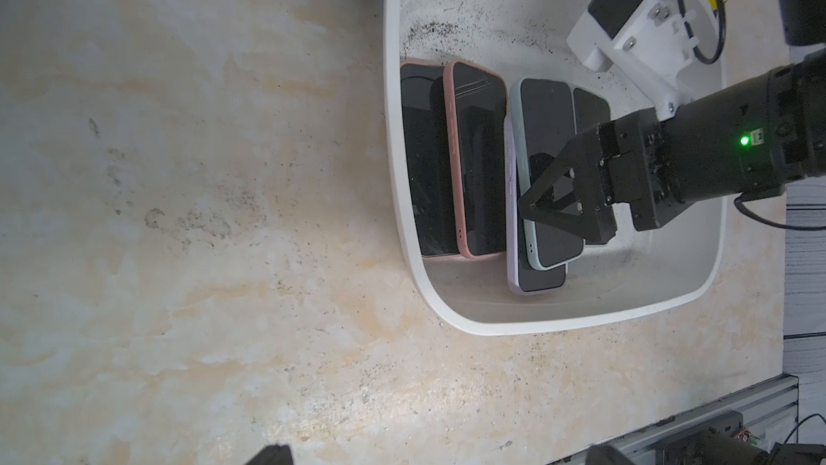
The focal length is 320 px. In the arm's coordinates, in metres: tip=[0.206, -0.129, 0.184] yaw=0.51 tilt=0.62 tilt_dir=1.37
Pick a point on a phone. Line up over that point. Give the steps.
Phone: pixel (473, 87)
Where the gripper would land: (335, 336)
Gap right in the image ≈ 0.103 m
Gap up in the image ≈ 0.185 m
Image right, in the arm's axes = (cos(yaw), sin(yaw)) = (cos(0.51), sin(0.51)) = (0.873, 0.488)
Image up, in the arm's axes = (-sin(yaw), cos(yaw)) = (-0.488, 0.873)
Move = gap right * image right + gap up * image up = 0.103 * (0.873, 0.488) + 0.185 * (-0.488, 0.873) = (0.000, 0.212) m
Target = tip + move = (0.206, -0.129) + (0.000, 0.212) = (0.206, 0.083) m
Length of the move = sqrt(0.000^2 + 0.212^2) = 0.212 m
Lined up already (within 0.02 m)? 0.212 >= 0.02, so no
